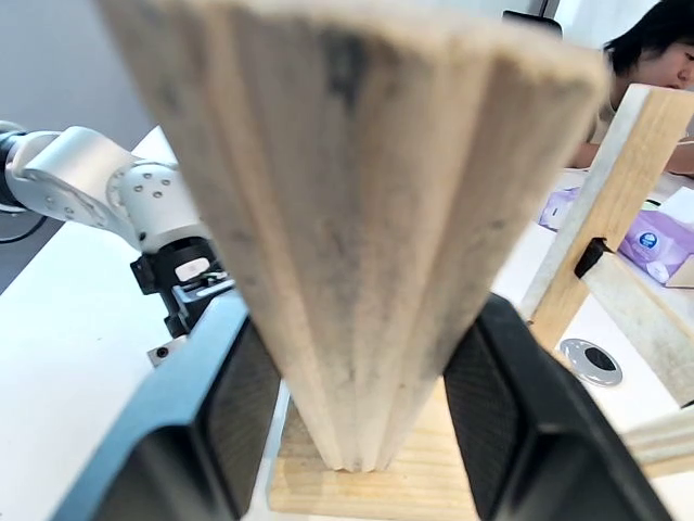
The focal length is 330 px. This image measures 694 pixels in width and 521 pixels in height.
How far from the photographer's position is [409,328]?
6.4 cm

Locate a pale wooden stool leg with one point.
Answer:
(358, 217)

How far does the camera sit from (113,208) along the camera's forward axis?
23.2 cm

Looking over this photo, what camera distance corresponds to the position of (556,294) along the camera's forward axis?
0.210 meters

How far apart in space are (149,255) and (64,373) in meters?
0.119

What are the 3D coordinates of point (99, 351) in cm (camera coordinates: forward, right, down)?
(26.9, -20.6, 6.0)

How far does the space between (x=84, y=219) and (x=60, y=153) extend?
4.8cm

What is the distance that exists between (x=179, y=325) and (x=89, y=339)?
0.415 ft

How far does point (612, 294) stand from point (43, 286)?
0.458 m

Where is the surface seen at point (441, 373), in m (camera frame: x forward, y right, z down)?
(0.080, 0.022, 0.024)

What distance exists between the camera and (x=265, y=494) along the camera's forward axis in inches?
7.80

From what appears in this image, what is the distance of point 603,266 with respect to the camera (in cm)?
18.0

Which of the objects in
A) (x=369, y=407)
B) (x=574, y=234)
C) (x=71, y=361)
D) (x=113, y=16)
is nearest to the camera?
(x=113, y=16)

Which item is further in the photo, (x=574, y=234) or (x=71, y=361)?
(x=71, y=361)

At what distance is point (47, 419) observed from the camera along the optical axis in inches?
8.75

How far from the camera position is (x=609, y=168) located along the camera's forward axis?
169 mm

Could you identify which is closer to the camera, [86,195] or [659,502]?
[659,502]

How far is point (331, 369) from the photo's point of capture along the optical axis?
0.075m
